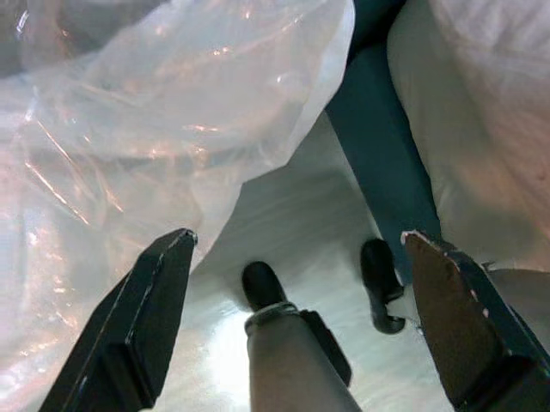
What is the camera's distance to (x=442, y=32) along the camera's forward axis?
35.7 cm

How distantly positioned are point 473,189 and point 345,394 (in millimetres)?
351

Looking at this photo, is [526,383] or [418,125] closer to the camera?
[526,383]

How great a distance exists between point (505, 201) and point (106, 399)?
1.494 feet

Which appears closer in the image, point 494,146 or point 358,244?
point 494,146

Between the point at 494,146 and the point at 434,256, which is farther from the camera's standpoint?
the point at 494,146

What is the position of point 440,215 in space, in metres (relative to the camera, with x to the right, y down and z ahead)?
(0.239, 0.015, 0.513)

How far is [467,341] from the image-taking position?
77mm

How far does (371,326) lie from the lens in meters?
0.70

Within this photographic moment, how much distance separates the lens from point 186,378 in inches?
24.38

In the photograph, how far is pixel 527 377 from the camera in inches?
2.59

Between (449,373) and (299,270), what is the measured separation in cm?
59.0

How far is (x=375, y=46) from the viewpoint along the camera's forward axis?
51.5cm

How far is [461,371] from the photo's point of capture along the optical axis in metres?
0.08

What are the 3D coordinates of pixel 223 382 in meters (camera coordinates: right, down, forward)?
(-0.098, 0.322, 0.632)

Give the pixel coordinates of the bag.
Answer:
[130,129]

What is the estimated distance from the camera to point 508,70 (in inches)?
12.22

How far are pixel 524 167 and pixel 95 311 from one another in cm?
41.7
